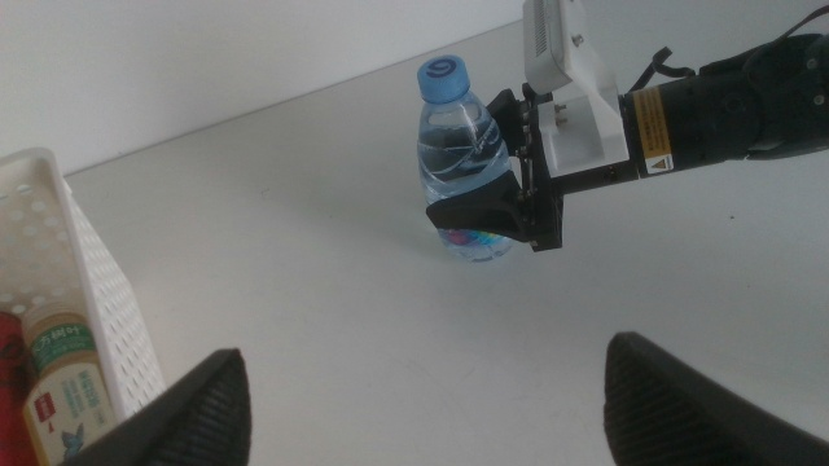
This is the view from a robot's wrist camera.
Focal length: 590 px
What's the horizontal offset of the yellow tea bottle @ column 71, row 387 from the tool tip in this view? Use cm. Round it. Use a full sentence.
To be in line with the yellow tea bottle @ column 71, row 387, the fingertips should slide 22 cm to the left.
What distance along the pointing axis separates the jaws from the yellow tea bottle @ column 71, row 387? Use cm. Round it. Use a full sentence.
Along the tool axis, the yellow tea bottle @ column 71, row 387 sits beyond the tool tip by 21 cm.
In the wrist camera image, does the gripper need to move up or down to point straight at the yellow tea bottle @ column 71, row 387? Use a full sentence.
In this camera frame, the fingers aim at the yellow tea bottle @ column 71, row 387 once they move down.
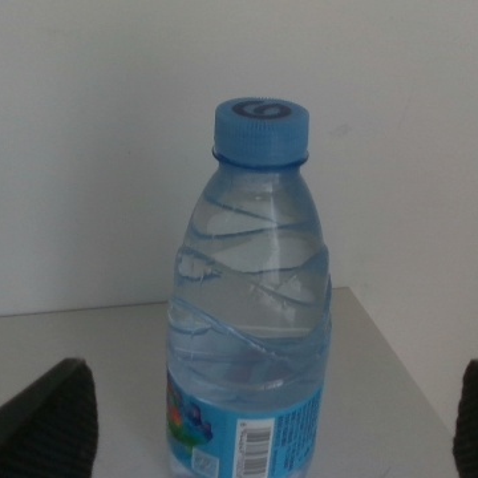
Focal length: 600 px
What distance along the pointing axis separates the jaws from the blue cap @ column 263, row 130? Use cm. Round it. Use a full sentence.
Along the tool axis, the blue cap @ column 263, row 130 sits beyond the tool tip by 9 cm.
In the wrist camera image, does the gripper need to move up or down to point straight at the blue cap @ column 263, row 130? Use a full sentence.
In this camera frame, the fingers aim at the blue cap @ column 263, row 130 once they move up.
